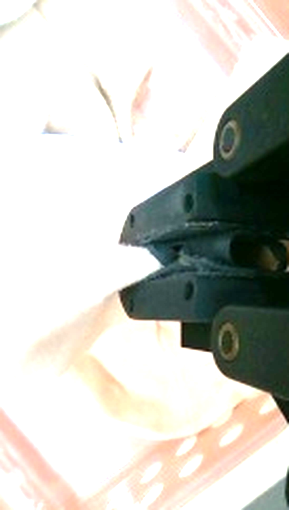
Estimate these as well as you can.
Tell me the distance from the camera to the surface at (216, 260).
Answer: I'd estimate 3.6 inches.
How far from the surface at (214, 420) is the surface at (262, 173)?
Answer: The distance is about 3.8 inches.
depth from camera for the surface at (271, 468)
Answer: 6.5 inches or so.
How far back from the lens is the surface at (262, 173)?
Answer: Its depth is about 2.9 inches.
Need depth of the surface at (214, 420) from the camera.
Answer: The surface at (214, 420) sits about 5.7 inches away.
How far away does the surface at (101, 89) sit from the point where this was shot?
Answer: Its depth is about 6.2 inches.
